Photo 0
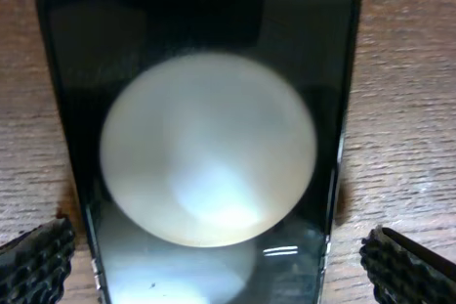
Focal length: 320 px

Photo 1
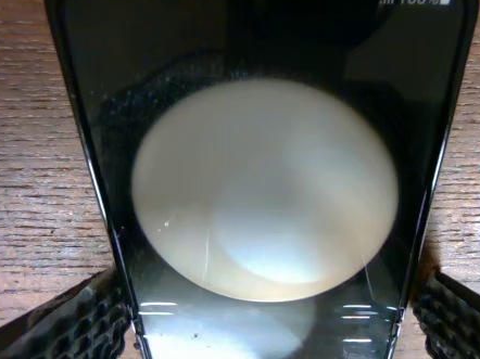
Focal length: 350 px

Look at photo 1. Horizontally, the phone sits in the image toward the right.
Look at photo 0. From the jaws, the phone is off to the left as seen in the photo.
